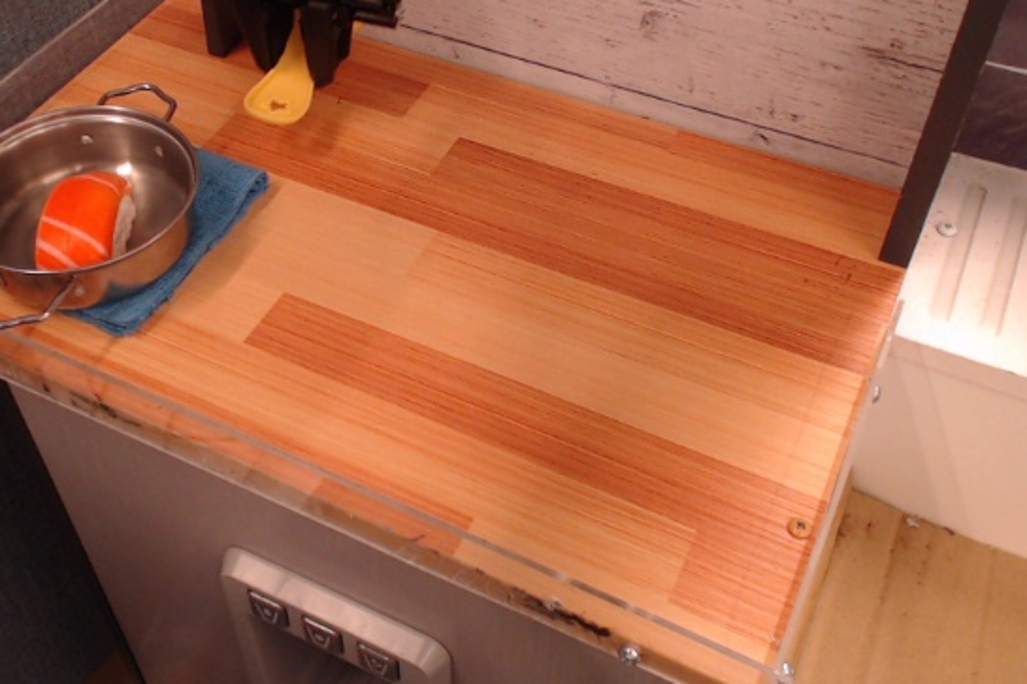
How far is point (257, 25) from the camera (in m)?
0.53
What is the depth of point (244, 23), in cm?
52.7
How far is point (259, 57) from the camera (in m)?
0.54
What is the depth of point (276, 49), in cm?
54.7
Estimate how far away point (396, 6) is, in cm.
50.8
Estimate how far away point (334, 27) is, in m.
0.51
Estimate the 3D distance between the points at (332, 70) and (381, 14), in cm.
4.2
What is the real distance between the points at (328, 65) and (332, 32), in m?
0.02
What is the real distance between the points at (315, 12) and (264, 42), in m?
0.04
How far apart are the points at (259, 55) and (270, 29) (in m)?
0.01
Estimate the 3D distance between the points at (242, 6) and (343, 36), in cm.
5.2
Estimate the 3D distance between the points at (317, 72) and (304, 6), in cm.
3.9
